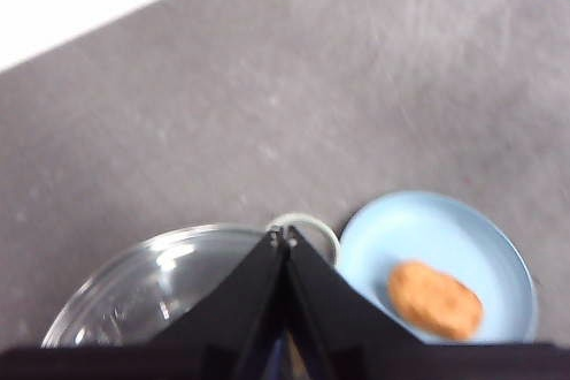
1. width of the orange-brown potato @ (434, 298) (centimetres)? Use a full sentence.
The orange-brown potato @ (434, 298) measures 6.0 cm across.
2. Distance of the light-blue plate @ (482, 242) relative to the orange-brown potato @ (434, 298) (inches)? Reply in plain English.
Straight-line distance, the orange-brown potato @ (434, 298) to the light-blue plate @ (482, 242): 4.9 in.
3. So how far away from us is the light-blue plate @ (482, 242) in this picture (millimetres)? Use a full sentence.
Looking through the camera, the light-blue plate @ (482, 242) is about 581 mm away.
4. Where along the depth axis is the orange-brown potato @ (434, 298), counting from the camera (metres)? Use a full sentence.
From the viewpoint of this photo, the orange-brown potato @ (434, 298) is 0.490 m away.
